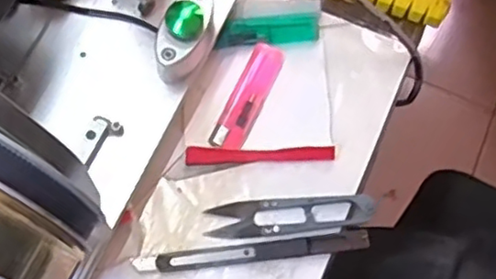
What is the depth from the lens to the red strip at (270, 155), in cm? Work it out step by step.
Opposite edges: (185, 155), (335, 155)
True span across the line of sight ≈ 9.5 cm
Apparent span = 335 - 185 = 150 px
Focal length ≈ 640 px
Depth = focal length · true span / apparent span = 640 · 9.5 / 150 = 40.5 cm
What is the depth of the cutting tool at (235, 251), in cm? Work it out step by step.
Opposite edges: (134, 268), (369, 237)
True span across the line of sight ≈ 14.5 cm
Apparent span = √((369 - 134)² + (268 - 237)²) = 237 px
Depth = focal length · true span / apparent span = 640 · 14.5 / 237 = 39.2 cm
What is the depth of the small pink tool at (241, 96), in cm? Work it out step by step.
Opposite edges: (273, 46), (221, 148)
True span across the line of sight ≈ 7.5 cm
Apparent span = √((273 - 221)² + (148 - 46)²) = 114 px
Depth = focal length · true span / apparent span = 640 · 7.5 / 114 = 42.1 cm
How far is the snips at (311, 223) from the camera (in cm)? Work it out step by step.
Opposite edges: (204, 214), (373, 201)
True span across the line of sight ≈ 10.5 cm
Apparent span = √((373 - 204)² + (214 - 201)²) = 169 px
Depth = focal length · true span / apparent span = 640 · 10.5 / 169 = 39.8 cm
